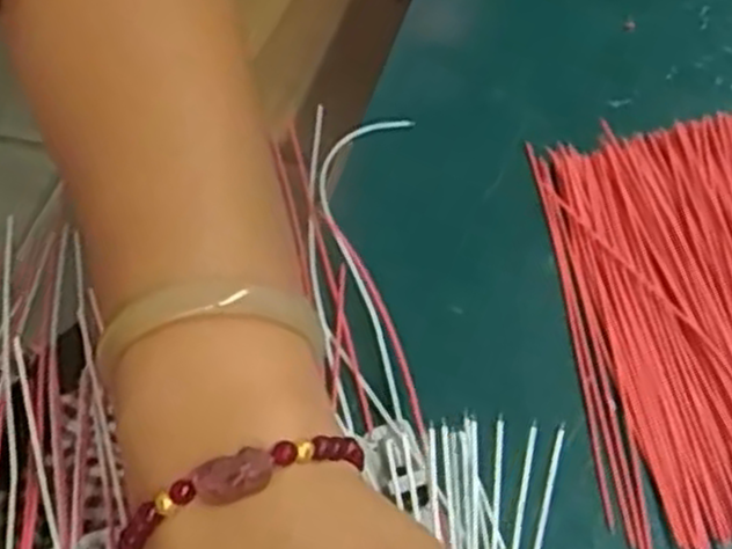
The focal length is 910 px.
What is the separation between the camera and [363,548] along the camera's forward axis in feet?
0.69

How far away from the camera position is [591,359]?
0.30 meters

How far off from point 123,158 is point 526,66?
6.96 inches

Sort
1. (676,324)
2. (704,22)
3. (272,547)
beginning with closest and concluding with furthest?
(272,547) → (676,324) → (704,22)

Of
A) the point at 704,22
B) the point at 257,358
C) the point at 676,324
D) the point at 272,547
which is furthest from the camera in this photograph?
the point at 704,22

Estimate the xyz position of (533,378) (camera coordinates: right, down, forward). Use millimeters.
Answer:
(55, 34, 293)

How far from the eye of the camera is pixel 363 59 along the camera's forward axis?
701 mm

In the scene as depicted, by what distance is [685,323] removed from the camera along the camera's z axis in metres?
0.29

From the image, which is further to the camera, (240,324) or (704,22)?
(704,22)

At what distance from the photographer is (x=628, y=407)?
0.948ft

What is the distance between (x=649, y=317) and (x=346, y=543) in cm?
14.0

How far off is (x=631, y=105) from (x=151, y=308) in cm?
20.7

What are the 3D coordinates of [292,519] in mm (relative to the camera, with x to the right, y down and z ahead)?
(-17, 57, 216)

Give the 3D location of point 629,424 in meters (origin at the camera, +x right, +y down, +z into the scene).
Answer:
(0.085, 0.048, 0.286)

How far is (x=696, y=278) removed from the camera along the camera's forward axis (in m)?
0.30

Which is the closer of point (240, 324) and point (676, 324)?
point (240, 324)

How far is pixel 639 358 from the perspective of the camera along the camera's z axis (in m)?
0.29

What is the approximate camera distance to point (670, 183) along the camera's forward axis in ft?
1.03

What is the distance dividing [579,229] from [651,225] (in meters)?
0.03

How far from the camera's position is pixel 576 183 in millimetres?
324

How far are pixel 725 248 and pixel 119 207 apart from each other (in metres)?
0.20

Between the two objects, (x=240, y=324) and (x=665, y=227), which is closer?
(x=240, y=324)

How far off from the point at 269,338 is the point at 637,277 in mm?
133
